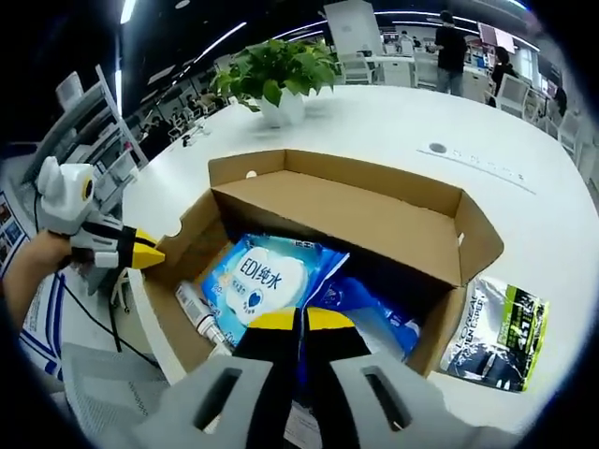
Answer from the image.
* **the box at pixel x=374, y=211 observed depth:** 0.19 m.
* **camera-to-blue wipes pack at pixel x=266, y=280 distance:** 0.15 m.
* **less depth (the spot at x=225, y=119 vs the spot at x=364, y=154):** The spot at x=364, y=154.
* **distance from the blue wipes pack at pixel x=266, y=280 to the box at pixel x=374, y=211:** 0.13 m.
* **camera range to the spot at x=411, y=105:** 0.49 m.
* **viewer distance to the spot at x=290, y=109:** 0.53 m.
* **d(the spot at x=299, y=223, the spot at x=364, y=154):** 0.26 m.
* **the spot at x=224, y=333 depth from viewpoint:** 0.14 m.
